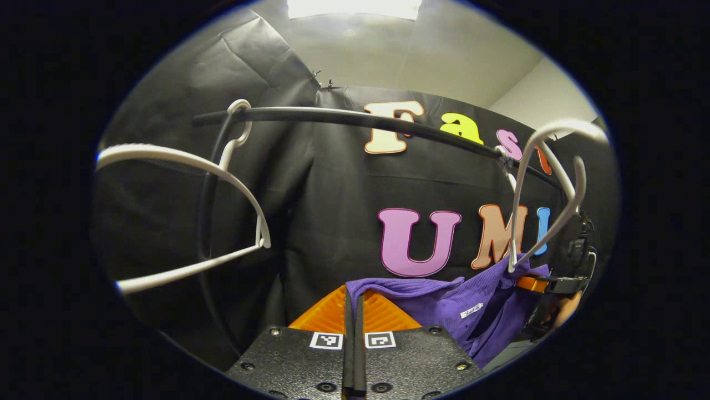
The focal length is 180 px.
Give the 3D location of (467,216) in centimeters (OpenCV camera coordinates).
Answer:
(40.7, 5.9, 54.5)

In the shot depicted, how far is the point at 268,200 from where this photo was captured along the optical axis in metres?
0.44

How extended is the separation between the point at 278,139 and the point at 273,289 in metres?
0.55

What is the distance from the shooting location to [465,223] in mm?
542

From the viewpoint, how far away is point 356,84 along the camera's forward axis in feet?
2.69

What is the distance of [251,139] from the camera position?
36.4cm

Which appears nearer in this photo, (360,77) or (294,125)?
(294,125)

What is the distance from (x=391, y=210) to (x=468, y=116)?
0.70m

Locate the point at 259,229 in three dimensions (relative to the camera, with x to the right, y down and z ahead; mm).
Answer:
(-144, 46, 239)

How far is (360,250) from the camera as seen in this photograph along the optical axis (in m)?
0.56

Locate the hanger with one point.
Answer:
(546, 184)

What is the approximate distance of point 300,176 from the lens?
1.823 feet

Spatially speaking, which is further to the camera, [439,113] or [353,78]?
[353,78]

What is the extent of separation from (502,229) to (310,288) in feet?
2.51

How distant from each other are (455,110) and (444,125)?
18.6cm

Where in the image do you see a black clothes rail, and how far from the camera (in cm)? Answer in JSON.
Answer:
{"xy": [355, 119], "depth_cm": 15.4}

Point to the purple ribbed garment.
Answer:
(443,303)

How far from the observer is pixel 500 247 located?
1.652 feet

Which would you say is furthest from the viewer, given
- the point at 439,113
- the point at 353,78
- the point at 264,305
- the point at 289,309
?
the point at 353,78

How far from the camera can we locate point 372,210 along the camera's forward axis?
23.06 inches
